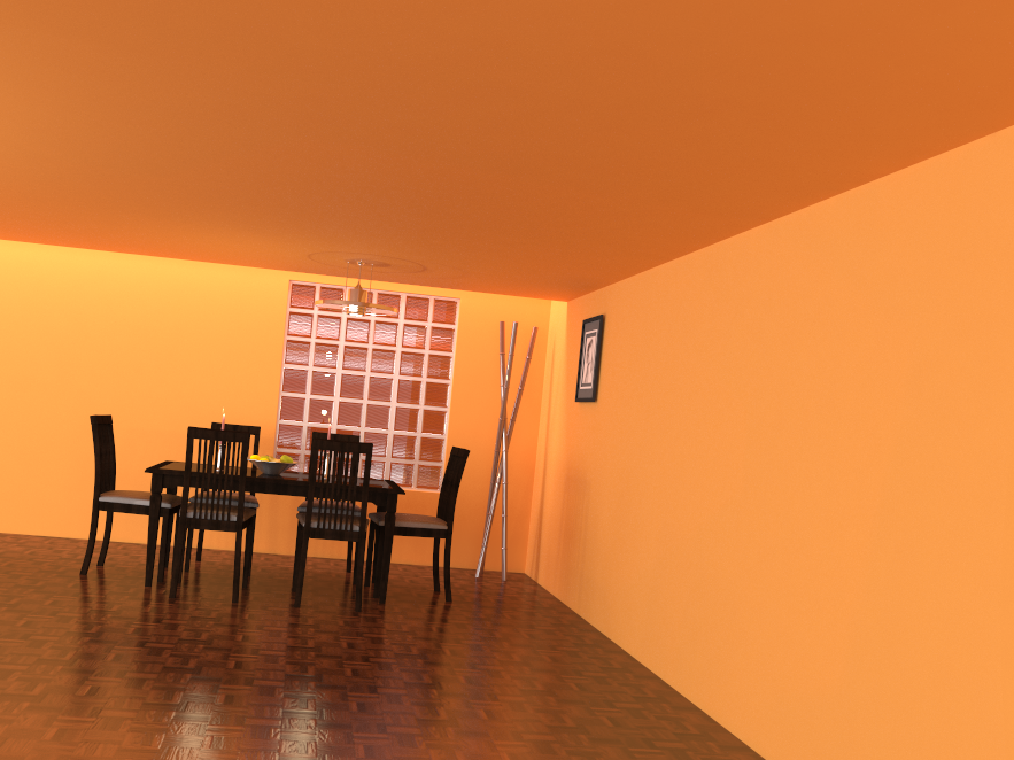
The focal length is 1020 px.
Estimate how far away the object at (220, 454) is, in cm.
518.2
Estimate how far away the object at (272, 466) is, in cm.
529.7
